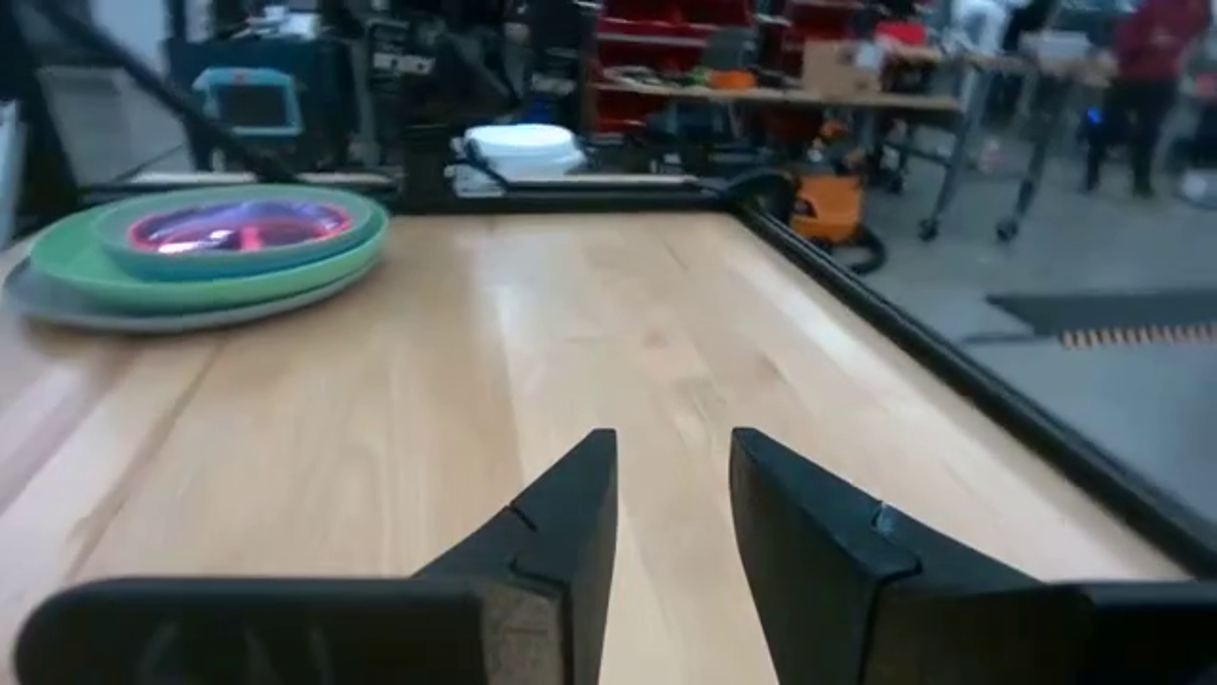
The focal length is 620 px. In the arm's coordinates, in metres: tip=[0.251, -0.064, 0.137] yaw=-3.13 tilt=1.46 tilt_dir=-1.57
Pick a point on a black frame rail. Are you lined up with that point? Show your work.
Black frame rail: pixel (1143, 505)
Going straight down, the gripper lands: below the picture
Gap right in the picture ≈ 0.273 m
Gap up in the picture ≈ 0.154 m
Picture right, in the arm's axes = (cos(yaw), sin(yaw)) = (cos(-3.13), sin(-3.13)) = (-1.000, -0.012)
Picture up, in the arm's axes = (-sin(yaw), cos(yaw)) = (0.012, -1.000)
Move = gap right · picture right + gap up · picture up = 0.273 · (-1.000, -0.012) + 0.154 · (0.012, -1.000) = (-0.271, -0.157) m
New position = tip + move = (0.251, -0.064) + (-0.271, -0.157) = (-0.020, -0.221) m
Length of the move = √((-0.271)² + (-0.157)²) = 0.313 m
Lined up (within 0.02 m)? 0.313 ≥ 0.02, so no
